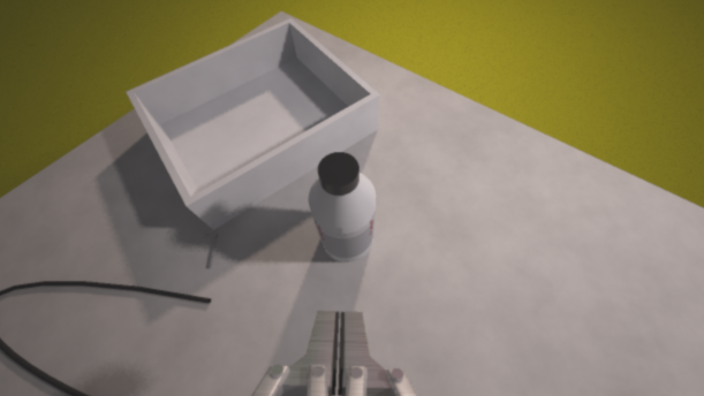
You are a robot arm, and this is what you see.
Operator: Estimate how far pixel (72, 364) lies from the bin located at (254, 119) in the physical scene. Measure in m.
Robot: I get 0.326 m.
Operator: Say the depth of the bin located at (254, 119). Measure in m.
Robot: About 0.413 m.
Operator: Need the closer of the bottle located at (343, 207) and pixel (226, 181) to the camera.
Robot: The bottle located at (343, 207) is nearer.
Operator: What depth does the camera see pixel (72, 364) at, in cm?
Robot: Depth: 27.5 cm.
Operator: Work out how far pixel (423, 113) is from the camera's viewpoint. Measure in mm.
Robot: I'd say 412 mm.
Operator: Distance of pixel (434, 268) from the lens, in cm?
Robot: Its depth is about 30.7 cm.
